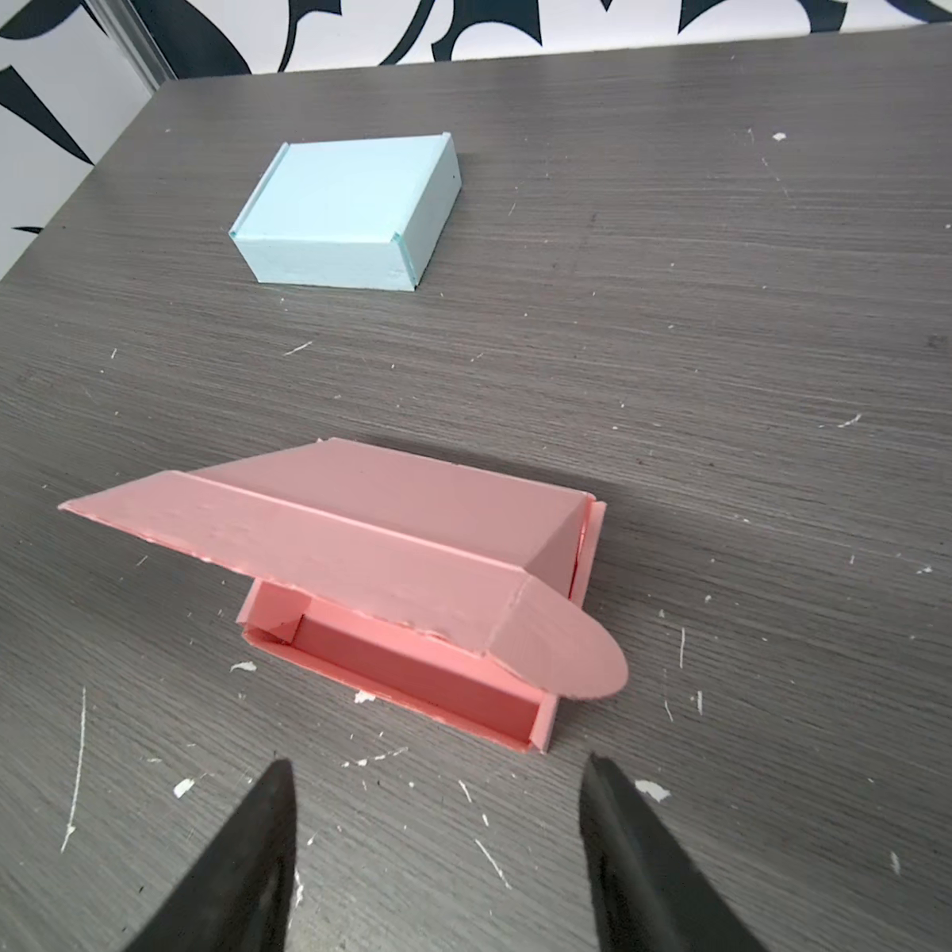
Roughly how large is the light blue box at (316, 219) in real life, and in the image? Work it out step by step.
Physical span: about 16.8 cm
Endpoints: (233, 225), (449, 210)
Apparent span = sqrt((449 - 233)^2 + (225 - 210)^2) = 217 px
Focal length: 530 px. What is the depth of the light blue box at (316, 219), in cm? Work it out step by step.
Distance from the camera = focal length * physical span / apparent span = 530 * 16.8 / 217 = 41.0 cm
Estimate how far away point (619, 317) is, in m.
0.327
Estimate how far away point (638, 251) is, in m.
0.346
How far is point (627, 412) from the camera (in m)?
0.298
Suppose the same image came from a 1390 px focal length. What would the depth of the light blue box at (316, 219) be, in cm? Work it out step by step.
Distance from the camera = focal length * physical span / apparent span = 1390 * 16.8 / 217 = 107.6 cm
